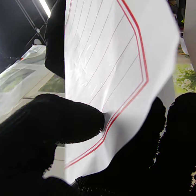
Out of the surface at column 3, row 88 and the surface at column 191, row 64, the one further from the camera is the surface at column 3, row 88.
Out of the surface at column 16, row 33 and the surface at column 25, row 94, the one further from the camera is the surface at column 16, row 33.
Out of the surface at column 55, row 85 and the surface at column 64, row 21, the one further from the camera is the surface at column 55, row 85.
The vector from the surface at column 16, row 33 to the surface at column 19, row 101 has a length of 198 cm.
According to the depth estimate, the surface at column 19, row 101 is 79 cm from the camera.
